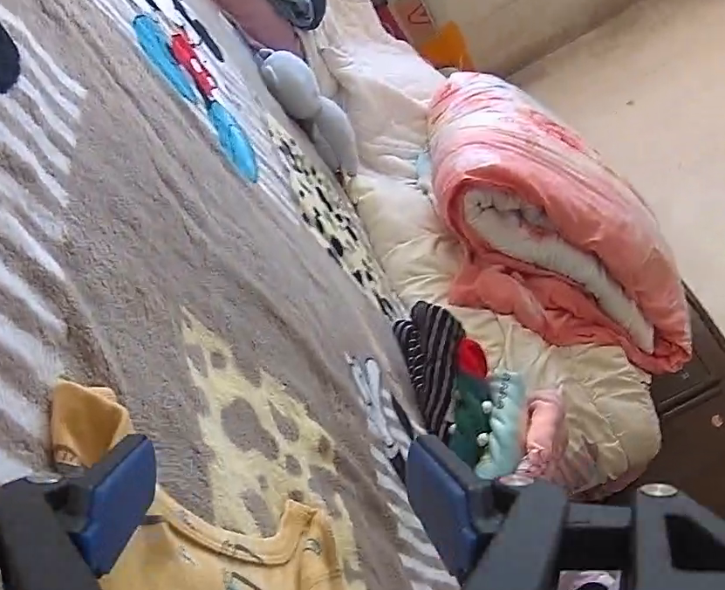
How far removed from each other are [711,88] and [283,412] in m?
1.810

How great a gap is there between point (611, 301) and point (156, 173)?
893 mm

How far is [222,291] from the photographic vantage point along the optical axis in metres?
0.359

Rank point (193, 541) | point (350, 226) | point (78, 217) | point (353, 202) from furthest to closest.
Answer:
point (353, 202), point (350, 226), point (78, 217), point (193, 541)

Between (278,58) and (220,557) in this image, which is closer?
(220,557)

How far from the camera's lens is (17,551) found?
0.222 feet

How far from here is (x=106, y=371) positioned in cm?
21.2

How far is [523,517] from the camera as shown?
8.7cm

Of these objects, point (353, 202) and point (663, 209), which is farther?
point (663, 209)

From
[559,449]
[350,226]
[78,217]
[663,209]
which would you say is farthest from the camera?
[663,209]

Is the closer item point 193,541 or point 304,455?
point 193,541

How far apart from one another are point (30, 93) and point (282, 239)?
29.5 cm

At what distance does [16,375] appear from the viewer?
0.168m

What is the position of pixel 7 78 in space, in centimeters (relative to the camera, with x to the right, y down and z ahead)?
(-15.0, -9.4, 23.8)

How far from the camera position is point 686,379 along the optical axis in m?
1.253

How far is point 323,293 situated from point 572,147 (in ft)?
2.406

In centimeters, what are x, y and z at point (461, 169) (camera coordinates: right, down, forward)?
(15.0, -18.7, 96.3)

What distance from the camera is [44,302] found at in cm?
19.8

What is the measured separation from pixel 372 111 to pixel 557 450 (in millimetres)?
810

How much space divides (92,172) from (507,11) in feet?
6.043

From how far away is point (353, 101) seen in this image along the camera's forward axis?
1.249 m

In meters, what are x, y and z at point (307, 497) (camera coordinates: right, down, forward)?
(-0.027, 0.105, 0.327)

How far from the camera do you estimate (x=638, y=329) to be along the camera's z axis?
42.78 inches
